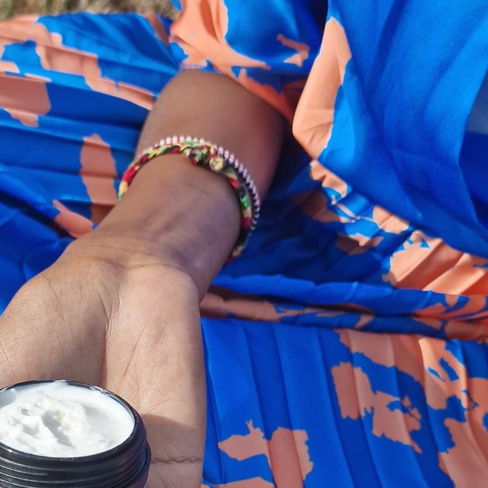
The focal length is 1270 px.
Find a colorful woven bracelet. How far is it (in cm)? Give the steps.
Pixel: (213, 163)
Edges: (152, 144), (259, 203)
Span in the image = sqrt((259 - 152)^2 + (203 - 144)^2) = 122 px
Physical span ≈ 6.2 cm
Depth = focal length * physical span / span in the image = 1270 * 6.2 / 122 = 64.5 cm
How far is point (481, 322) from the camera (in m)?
0.68
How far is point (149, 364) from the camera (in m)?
0.56
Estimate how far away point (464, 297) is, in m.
0.65
